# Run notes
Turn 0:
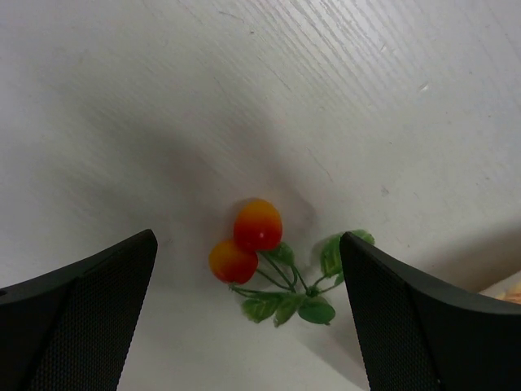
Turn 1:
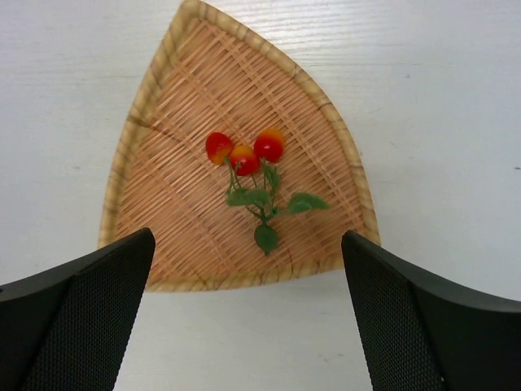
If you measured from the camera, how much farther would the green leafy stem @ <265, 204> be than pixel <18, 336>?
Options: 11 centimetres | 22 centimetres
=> 22 centimetres
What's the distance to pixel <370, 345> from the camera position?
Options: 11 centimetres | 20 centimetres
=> 11 centimetres
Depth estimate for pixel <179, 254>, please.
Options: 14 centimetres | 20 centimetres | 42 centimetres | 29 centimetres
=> 29 centimetres
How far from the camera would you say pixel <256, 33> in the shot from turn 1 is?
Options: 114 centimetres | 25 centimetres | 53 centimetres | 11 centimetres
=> 25 centimetres
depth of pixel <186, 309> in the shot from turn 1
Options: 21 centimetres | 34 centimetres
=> 34 centimetres
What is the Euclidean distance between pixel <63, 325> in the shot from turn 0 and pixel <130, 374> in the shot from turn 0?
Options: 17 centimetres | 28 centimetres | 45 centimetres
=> 17 centimetres
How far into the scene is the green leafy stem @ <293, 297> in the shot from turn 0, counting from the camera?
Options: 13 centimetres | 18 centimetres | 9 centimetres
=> 18 centimetres
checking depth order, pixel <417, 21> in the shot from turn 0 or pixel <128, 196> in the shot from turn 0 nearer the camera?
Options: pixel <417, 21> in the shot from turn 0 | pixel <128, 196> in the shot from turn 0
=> pixel <417, 21> in the shot from turn 0
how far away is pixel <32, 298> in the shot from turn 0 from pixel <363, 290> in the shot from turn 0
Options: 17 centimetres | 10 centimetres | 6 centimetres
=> 10 centimetres
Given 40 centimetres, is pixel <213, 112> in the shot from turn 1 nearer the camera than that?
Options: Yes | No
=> Yes
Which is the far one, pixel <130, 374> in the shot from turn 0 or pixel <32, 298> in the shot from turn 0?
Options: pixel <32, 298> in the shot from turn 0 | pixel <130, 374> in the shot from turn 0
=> pixel <130, 374> in the shot from turn 0
